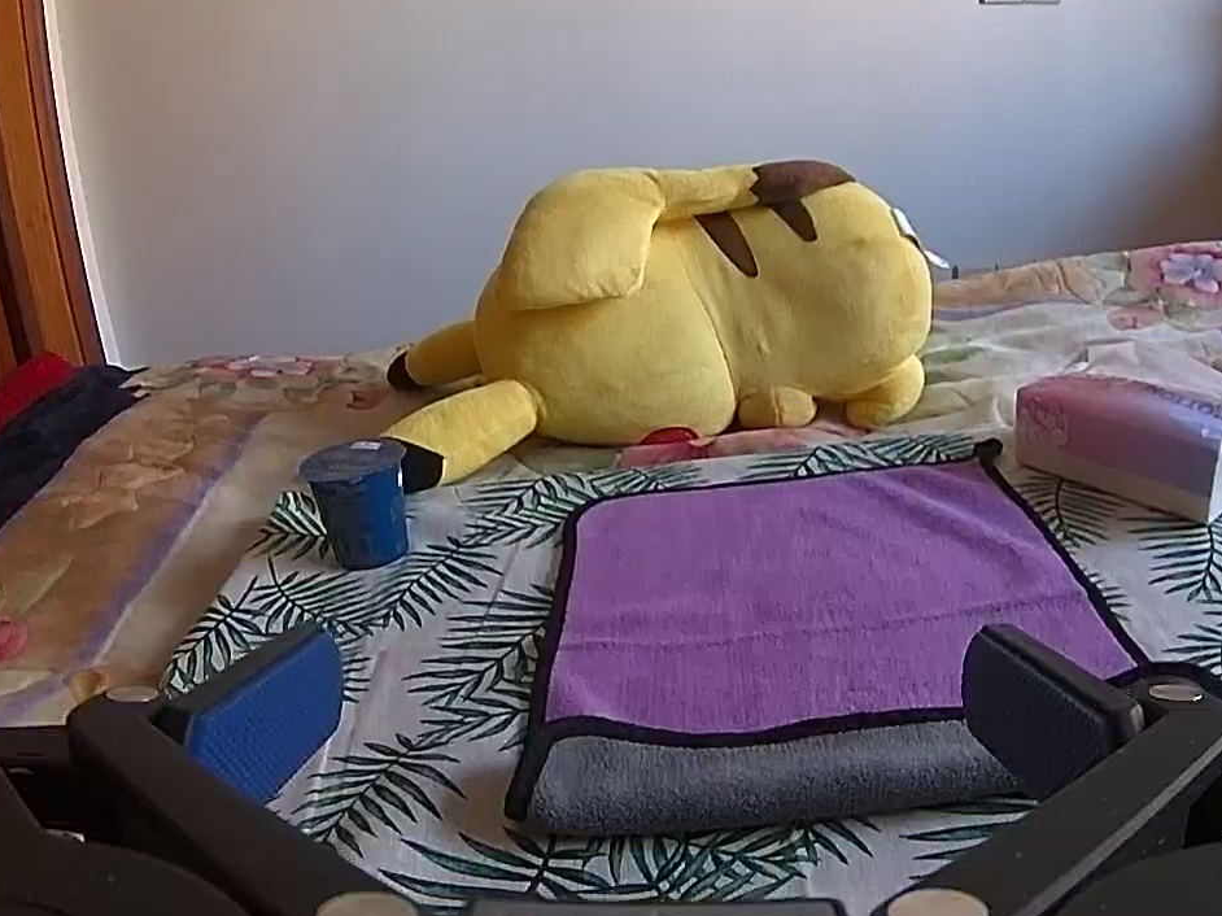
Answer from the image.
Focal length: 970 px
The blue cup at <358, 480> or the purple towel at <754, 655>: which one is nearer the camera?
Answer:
purple towel
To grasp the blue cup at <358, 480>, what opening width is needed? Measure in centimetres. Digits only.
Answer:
5.4
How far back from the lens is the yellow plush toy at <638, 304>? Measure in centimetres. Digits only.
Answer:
75.1
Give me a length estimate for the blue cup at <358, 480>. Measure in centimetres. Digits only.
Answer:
7.9
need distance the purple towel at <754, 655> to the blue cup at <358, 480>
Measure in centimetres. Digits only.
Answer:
26.2
